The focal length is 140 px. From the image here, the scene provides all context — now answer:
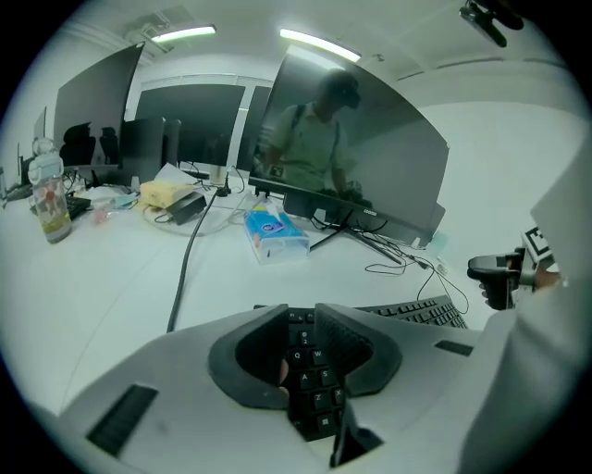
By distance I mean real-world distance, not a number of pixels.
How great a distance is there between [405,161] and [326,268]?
1.163 feet

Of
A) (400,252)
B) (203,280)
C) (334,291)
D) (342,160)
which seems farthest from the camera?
(400,252)

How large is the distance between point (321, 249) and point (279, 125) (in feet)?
0.905

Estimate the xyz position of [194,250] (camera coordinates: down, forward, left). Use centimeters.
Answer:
(2.4, 20.2, 17.4)

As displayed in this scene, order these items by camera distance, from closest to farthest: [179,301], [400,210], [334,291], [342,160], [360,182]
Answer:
1. [179,301]
2. [334,291]
3. [342,160]
4. [360,182]
5. [400,210]

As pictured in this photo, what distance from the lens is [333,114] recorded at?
8.98 inches

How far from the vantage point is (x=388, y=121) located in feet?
0.812

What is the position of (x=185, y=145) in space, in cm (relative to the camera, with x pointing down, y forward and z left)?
(-37.8, 42.7, 47.3)

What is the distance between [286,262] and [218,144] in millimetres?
556

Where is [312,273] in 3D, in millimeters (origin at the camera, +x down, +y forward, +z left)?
(67, 242, -24)

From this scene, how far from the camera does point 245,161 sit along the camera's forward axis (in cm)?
49.0

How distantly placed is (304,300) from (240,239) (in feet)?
0.565

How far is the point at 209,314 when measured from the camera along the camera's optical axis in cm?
12.9

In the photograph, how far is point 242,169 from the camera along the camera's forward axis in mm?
504

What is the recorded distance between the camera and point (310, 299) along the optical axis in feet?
0.629

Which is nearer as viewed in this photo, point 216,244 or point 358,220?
point 216,244

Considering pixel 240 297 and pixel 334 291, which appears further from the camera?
pixel 334 291

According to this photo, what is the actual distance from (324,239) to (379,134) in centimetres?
29.0

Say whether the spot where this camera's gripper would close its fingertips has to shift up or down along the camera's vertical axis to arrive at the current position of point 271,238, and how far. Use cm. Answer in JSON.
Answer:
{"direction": "up", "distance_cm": 5.0}

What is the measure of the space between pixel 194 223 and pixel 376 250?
49.7cm

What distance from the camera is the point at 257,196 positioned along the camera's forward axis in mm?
408

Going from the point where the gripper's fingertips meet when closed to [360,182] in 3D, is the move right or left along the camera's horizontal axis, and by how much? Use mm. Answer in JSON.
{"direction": "right", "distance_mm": 135}

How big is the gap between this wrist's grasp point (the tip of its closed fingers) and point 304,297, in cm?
8.9

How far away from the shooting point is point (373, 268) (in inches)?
12.29

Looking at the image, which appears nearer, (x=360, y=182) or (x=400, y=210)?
(x=360, y=182)

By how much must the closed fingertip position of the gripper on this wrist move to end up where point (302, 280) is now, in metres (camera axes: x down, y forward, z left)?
(0.019, 0.110, 0.003)

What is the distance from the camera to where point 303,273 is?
236 mm
